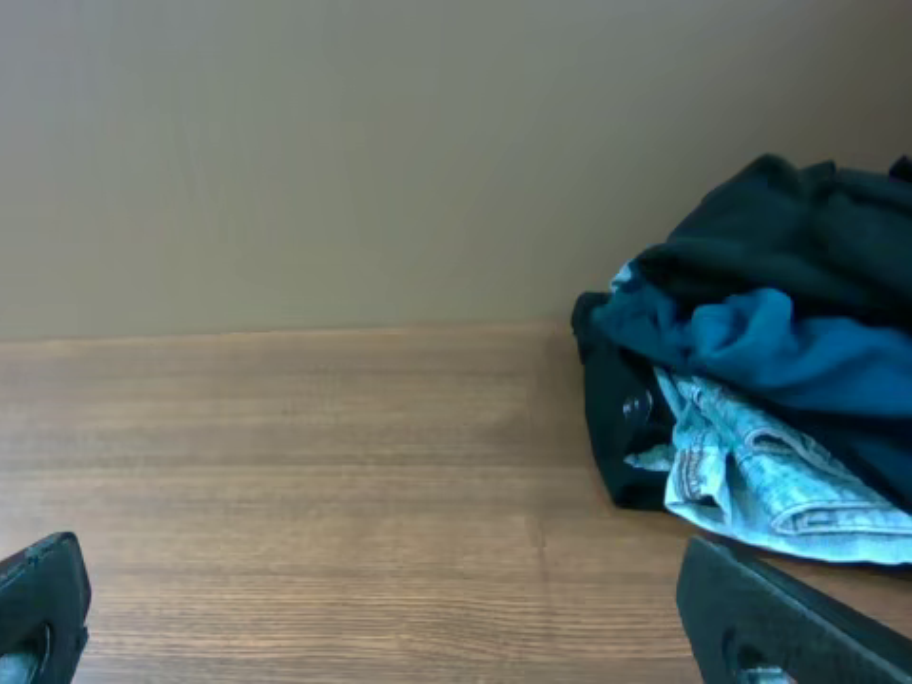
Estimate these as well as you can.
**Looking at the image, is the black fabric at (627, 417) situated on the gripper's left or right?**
right

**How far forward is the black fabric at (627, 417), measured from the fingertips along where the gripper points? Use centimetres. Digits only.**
27.2

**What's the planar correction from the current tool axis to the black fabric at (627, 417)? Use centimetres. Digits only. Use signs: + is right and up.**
[14.8, -14.0]

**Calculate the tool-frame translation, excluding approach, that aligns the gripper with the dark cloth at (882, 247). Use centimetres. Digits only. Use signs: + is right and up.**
[26.8, -2.3]

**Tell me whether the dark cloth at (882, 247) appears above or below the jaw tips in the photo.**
above

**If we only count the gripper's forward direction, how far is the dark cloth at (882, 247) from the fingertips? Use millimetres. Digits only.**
260

